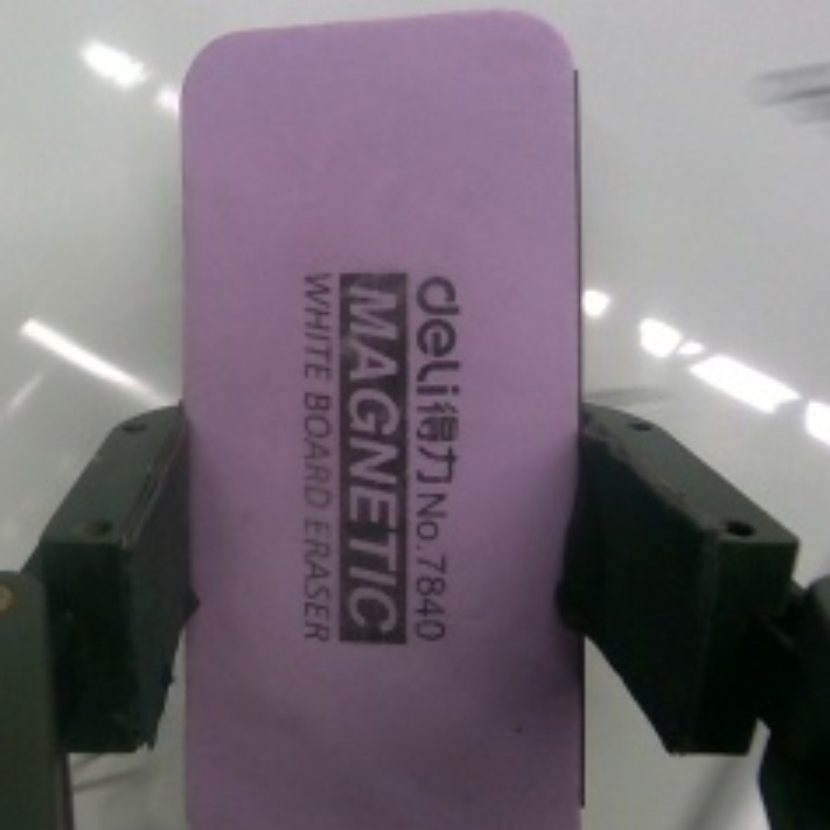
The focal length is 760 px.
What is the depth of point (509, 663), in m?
0.095
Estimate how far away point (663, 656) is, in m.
0.076
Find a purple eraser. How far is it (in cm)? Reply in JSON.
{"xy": [379, 197], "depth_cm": 9.5}
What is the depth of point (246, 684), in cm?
9.9
